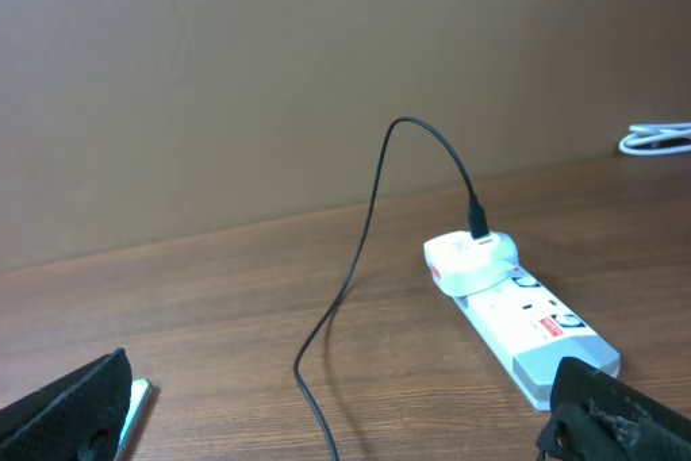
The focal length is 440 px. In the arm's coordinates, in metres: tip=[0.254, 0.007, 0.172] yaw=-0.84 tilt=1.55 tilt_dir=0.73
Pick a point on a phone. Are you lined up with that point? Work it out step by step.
Phone: at (144, 388)
Where the gripper would land, going straight down: below the image
Gap right in the image ~ -0.216 m
Gap up in the image ~ 0.201 m
Image right, in the arm's axes = (cos(yaw), sin(yaw)) = (cos(-0.84), sin(-0.84)) = (0.667, -0.745)
Image up, in the arm's axes = (-sin(yaw), cos(yaw)) = (0.745, 0.667)
Move = gap right * image right + gap up * image up = -0.216 * (0.667, -0.745) + 0.201 * (0.745, 0.667) = (0.006, 0.295) m
Goal = tip + move = (0.254, 0.007) + (0.006, 0.295) = (0.260, 0.302) m
Distance to move = sqrt(0.006**2 + 0.295**2) = 0.295 m
Lined up (within 0.02 m)? 0.295 >= 0.02, so no
